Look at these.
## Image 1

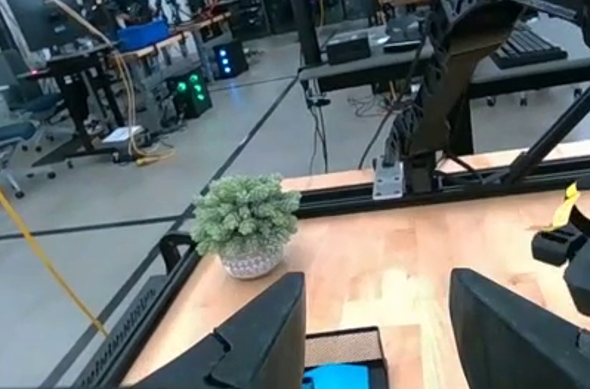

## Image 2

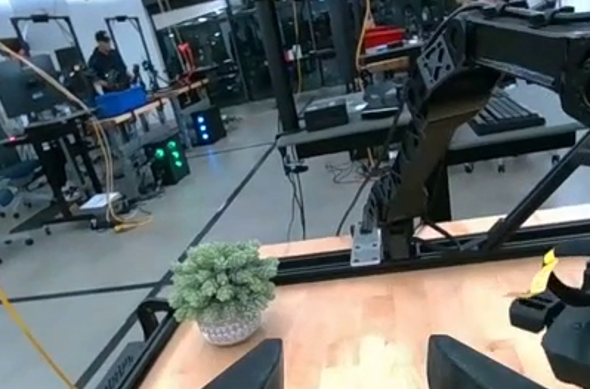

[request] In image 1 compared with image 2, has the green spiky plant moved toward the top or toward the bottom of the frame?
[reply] toward the top
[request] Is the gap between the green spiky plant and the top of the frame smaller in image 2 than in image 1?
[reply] no
